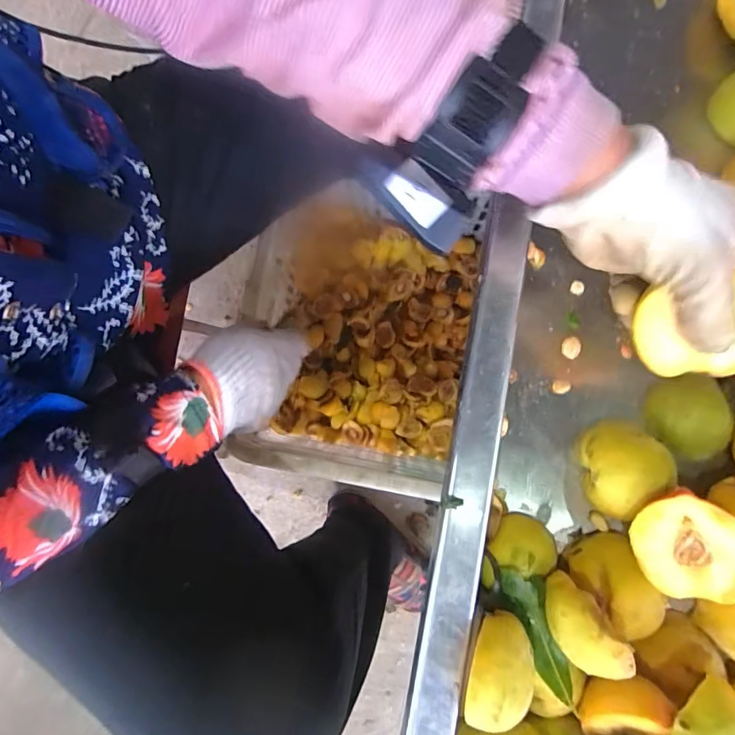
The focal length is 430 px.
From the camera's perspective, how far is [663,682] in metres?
0.293

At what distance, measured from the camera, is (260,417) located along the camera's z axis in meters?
0.385

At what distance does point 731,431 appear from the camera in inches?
11.90

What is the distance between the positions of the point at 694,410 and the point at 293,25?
0.335m

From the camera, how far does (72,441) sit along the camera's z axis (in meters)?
0.296

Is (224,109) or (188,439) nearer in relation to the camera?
(188,439)

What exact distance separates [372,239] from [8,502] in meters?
0.525

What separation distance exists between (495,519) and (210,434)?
218 mm

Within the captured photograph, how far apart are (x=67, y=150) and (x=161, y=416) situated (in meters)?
0.210

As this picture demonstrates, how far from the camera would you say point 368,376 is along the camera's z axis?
63.7 cm

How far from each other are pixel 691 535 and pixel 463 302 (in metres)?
0.468

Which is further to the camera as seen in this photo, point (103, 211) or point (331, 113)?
point (103, 211)

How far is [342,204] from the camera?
64.1 centimetres

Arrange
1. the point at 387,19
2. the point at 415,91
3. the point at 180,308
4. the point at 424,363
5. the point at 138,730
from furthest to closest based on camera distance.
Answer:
the point at 424,363
the point at 180,308
the point at 138,730
the point at 415,91
the point at 387,19

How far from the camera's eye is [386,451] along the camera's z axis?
1.961 feet

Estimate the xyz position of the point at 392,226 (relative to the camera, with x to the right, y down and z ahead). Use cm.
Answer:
(3.7, -21.6, 64.7)

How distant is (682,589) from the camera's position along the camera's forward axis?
0.276m

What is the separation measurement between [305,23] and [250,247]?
65.2 centimetres

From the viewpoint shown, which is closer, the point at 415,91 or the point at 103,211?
the point at 415,91

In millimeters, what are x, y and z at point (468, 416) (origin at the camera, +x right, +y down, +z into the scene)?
(64, 30, 278)

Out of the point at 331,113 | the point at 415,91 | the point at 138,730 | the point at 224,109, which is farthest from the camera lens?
the point at 224,109

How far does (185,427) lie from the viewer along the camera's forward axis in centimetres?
31.9

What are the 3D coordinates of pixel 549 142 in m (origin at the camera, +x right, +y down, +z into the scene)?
(0.086, -0.107, 0.200)
